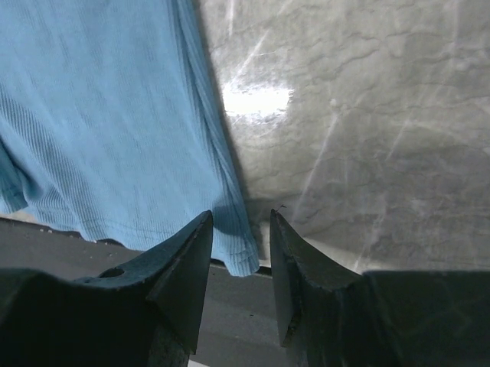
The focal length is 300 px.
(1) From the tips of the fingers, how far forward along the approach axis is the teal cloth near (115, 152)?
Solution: approximately 4.1 centimeters
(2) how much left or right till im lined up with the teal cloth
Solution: left by 7.3 centimeters
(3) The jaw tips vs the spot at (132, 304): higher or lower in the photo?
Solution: higher
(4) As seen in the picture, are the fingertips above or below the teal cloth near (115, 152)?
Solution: below
